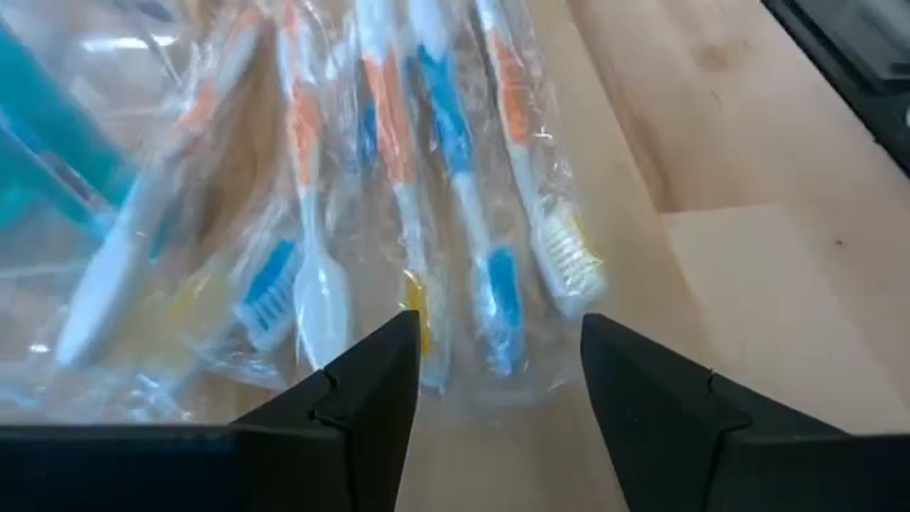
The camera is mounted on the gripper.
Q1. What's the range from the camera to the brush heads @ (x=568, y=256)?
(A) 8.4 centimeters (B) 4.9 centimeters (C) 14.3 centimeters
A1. (C) 14.3 centimeters

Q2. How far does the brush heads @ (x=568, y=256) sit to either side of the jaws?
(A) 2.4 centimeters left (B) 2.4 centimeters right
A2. (B) 2.4 centimeters right

